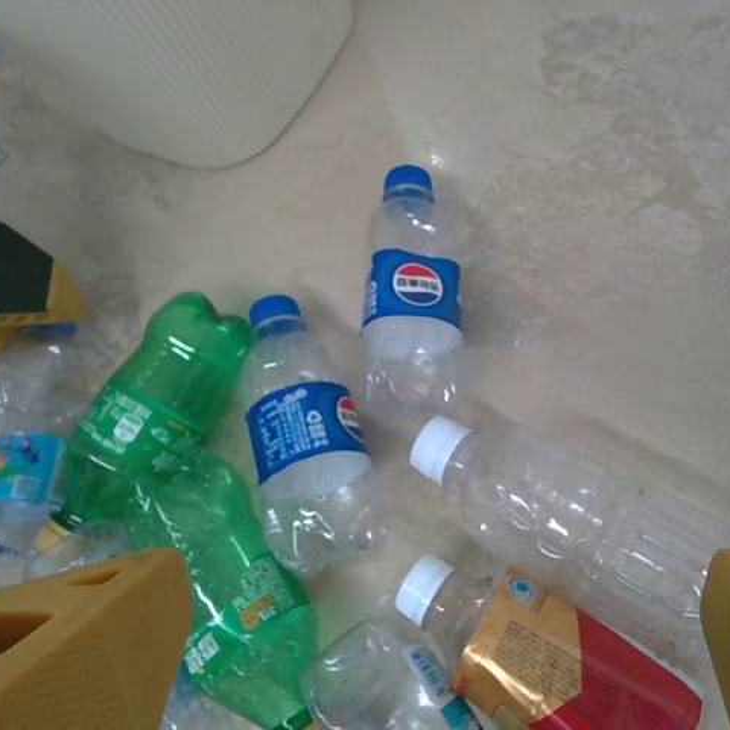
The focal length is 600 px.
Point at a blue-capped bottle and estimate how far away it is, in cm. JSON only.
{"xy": [324, 501], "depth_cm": 28.2}
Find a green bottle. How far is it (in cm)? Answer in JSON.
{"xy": [165, 399], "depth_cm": 32.1}
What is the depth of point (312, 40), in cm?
42.8
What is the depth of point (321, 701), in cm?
25.8
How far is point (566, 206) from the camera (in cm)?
38.0
